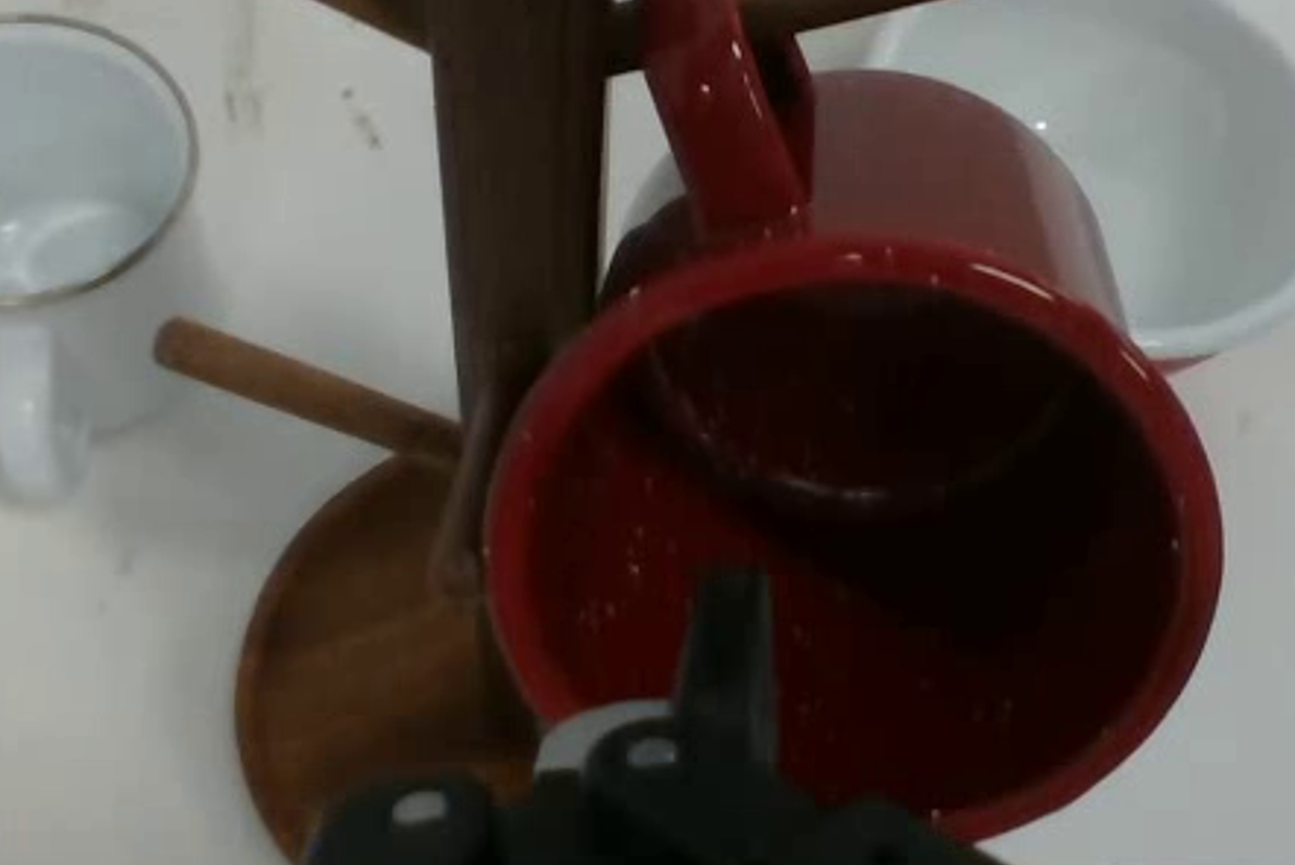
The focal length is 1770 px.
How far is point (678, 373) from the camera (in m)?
0.311
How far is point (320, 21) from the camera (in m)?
0.550
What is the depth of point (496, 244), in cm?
25.9
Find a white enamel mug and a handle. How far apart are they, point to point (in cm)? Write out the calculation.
White enamel mug: at (62, 247), depth ≈ 49.6 cm
Handle: at (36, 423), depth ≈ 43.4 cm
Gap in the image plane ≈ 5.2 cm
Depth gap = 49.6 − 43.4 = 6.2 cm
Distance = √(gap in the image plane² + depth gap²) = √(5.2² + 6.2²) = 8.1 cm
